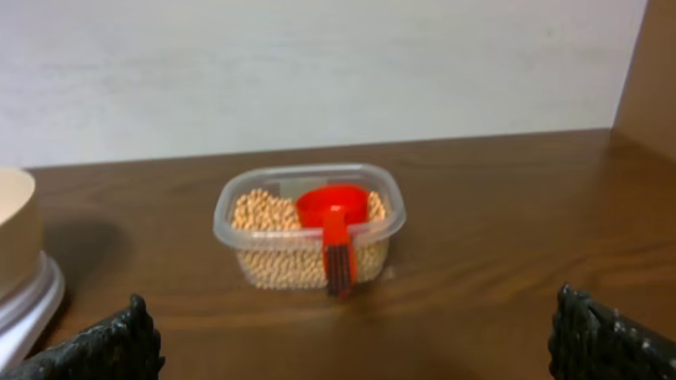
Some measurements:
Which of the point at <559, 69> or the point at <366, 252> is the shorter distance from the camera?
(A) the point at <559, 69> (B) the point at <366, 252>
=> B
Assess if the point at <189, 222> is at a larger distance from the camera than the point at <434, 158>.
(A) Yes (B) No
=> B
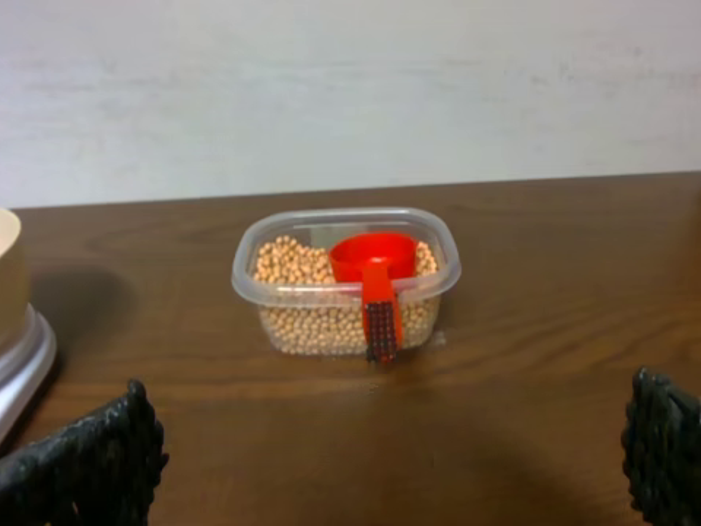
Which of the point at <549, 100> or the point at <67, 352> is the shorter distance from the camera?
(A) the point at <67, 352> (B) the point at <549, 100>
=> A
Assess if the point at <81, 124> is at a larger distance from the camera than the point at <393, 491>.
(A) No (B) Yes
=> B
